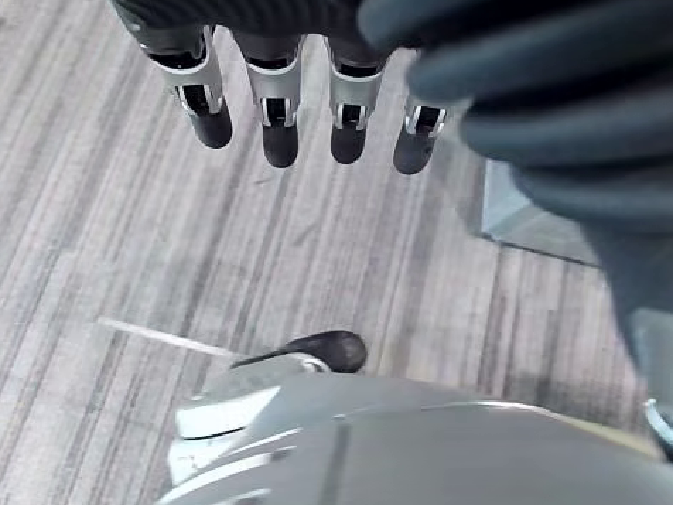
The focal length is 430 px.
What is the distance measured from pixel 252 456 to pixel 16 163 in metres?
0.635

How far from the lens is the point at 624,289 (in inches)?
3.39

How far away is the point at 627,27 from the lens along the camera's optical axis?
4.9 cm

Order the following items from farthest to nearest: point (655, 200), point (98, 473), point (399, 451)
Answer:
point (98, 473) → point (399, 451) → point (655, 200)

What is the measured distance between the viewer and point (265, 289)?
1.965 ft

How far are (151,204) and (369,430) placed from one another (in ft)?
1.778

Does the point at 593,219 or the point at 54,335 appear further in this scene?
the point at 54,335

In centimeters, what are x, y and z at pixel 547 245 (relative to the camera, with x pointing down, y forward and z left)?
(-1.1, 61.1, -31.1)

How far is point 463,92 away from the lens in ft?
0.211

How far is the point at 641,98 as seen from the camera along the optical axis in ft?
0.194

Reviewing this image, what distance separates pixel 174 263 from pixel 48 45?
0.386 meters

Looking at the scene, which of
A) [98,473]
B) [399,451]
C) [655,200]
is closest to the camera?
[655,200]

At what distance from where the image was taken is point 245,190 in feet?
2.051

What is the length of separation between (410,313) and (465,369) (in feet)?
0.350

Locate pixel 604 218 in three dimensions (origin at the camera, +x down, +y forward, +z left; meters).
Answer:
(-0.006, 0.067, -0.044)

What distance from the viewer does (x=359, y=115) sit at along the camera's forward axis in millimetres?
167

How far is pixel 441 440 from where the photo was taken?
14.5 centimetres

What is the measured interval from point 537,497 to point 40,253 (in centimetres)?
66.5

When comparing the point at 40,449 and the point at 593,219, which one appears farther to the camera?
the point at 40,449

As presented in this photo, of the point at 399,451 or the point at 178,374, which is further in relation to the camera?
the point at 178,374

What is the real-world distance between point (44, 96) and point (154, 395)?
1.486ft

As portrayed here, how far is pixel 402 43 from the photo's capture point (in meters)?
0.065

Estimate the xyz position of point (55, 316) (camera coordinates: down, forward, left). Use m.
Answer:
(0.081, 0.585, 0.360)
